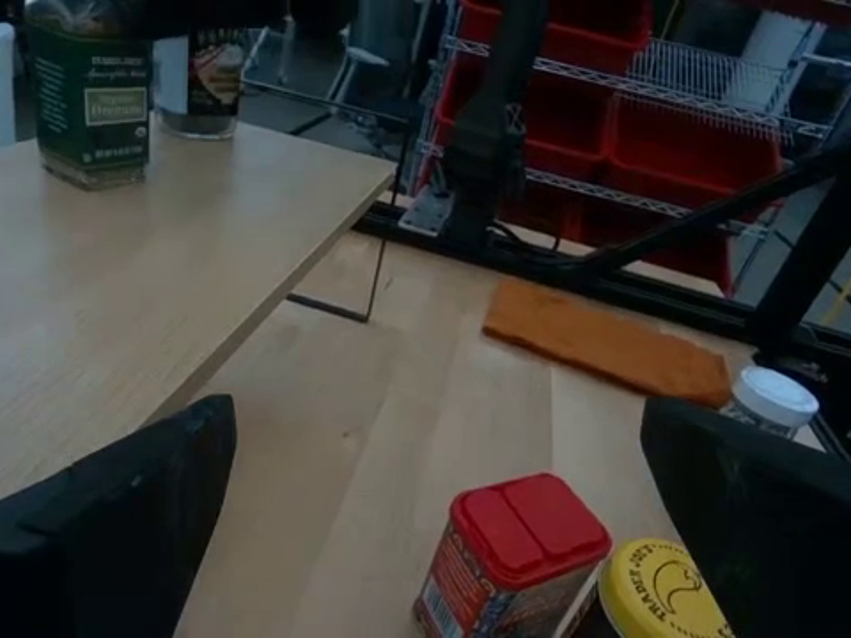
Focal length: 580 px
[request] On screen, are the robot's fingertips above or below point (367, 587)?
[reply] Above
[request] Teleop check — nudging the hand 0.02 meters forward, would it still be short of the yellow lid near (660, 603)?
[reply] Yes
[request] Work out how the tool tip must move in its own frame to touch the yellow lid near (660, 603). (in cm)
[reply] 8.1 centimeters right, 10.0 centimeters down, 5.3 centimeters forward
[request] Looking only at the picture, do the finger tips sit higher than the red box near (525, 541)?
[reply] Yes
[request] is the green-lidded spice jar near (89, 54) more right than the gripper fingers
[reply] No
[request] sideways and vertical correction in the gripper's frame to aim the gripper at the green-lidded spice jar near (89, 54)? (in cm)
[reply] 15.0 centimeters left, 8.3 centimeters up
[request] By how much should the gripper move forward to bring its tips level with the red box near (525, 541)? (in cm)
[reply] Around 9.8 centimeters
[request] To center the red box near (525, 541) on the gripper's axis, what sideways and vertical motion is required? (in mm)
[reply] 46 millimeters right, 112 millimeters down
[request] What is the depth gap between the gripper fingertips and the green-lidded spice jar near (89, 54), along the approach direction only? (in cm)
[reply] Around 19.2 centimeters
